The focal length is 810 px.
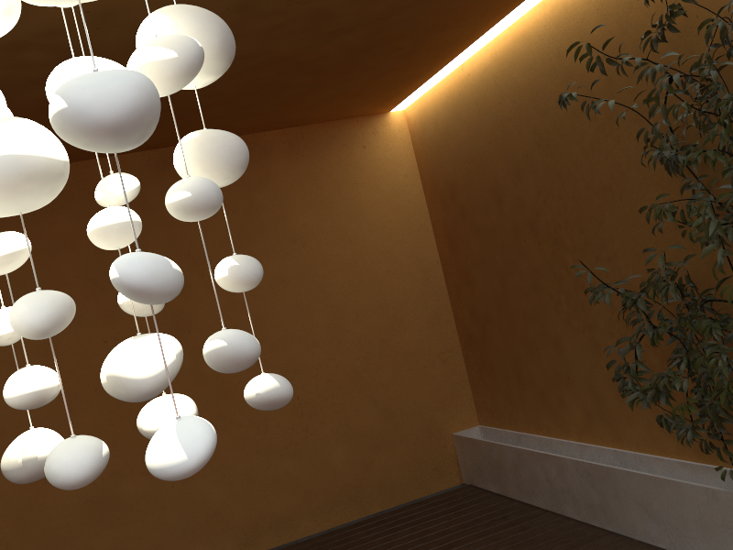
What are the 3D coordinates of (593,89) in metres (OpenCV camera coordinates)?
(1.20, -0.98, 4.29)

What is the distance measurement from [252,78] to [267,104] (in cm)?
67

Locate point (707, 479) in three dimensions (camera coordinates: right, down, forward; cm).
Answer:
(172, 103, 407)

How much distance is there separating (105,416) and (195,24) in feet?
15.8

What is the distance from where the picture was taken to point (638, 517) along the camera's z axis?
4299 millimetres

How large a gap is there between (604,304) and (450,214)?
1830 millimetres

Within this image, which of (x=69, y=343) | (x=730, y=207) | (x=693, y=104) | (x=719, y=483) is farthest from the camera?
(x=69, y=343)

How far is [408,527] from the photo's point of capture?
554 centimetres

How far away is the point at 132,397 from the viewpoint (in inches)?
45.0

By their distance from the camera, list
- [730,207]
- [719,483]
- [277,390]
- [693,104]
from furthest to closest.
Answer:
1. [719,483]
2. [730,207]
3. [693,104]
4. [277,390]

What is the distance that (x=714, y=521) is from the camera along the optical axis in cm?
375

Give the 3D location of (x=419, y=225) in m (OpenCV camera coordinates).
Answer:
(0.42, -0.40, 6.48)

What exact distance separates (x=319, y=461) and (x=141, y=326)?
163 cm

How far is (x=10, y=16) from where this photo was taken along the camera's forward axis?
1022mm

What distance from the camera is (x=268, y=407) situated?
4.15 ft

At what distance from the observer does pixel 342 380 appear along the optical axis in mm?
6156

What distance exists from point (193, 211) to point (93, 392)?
4.88m

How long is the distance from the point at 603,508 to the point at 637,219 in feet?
5.46

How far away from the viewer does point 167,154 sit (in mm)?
5901

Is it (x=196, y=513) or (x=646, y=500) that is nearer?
(x=646, y=500)

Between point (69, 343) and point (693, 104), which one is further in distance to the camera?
point (69, 343)

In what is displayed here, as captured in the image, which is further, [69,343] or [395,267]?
[395,267]

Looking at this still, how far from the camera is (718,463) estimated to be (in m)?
4.00
